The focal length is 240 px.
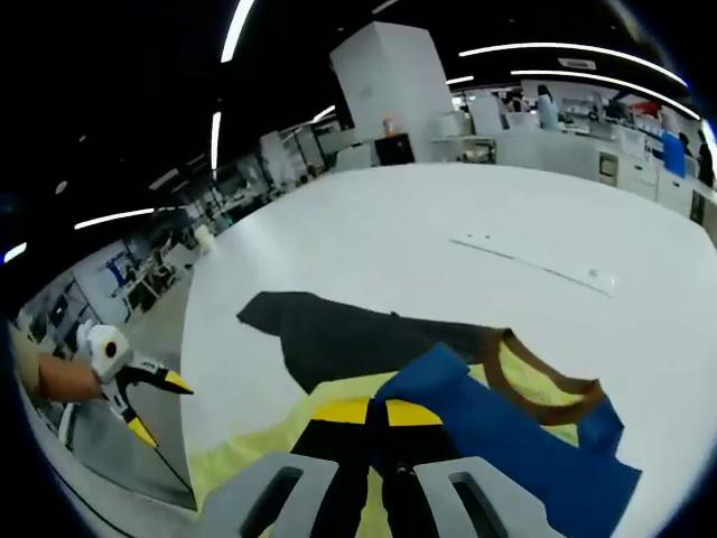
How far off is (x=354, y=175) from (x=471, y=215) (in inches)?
39.47

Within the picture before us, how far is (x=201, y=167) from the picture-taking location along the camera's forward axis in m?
3.725

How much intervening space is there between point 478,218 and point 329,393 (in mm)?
431

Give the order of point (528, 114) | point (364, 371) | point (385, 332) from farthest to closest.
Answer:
point (528, 114) > point (385, 332) > point (364, 371)

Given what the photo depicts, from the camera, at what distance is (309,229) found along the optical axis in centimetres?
70.3

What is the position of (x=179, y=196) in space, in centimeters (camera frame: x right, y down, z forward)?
(-412.9, -197.2, 366.9)

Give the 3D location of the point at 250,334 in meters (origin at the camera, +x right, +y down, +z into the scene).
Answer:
(-0.210, 0.083, 0.377)

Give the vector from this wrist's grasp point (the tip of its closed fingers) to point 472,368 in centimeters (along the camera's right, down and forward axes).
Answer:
(9.0, 2.5, 8.3)

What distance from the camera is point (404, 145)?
2.326 m

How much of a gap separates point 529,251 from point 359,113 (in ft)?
10.827

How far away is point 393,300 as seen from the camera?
1.094 feet

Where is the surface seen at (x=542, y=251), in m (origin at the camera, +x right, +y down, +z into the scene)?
(0.278, -0.057, 0.307)

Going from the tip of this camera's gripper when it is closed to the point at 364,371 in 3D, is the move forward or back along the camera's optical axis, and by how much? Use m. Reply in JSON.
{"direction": "forward", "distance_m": 0.121}

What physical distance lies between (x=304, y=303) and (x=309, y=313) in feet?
0.115

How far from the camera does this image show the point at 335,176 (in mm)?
1491

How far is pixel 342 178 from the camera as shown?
1.320 metres

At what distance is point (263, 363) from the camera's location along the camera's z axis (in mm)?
309

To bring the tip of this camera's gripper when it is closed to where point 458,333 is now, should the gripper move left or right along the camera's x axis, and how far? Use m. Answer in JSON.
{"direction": "right", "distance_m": 0.088}

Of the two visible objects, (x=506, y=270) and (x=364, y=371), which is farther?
(x=506, y=270)

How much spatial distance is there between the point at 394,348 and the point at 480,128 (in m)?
2.384

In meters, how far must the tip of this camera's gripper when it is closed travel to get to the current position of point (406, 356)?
0.126

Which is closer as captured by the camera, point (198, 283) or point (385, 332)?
point (385, 332)

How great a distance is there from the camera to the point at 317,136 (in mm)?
4447

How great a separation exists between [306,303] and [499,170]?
77.1 centimetres

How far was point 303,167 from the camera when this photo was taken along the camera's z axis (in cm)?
474.6

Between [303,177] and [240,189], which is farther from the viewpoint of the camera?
[303,177]

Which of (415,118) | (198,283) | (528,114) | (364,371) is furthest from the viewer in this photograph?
(415,118)
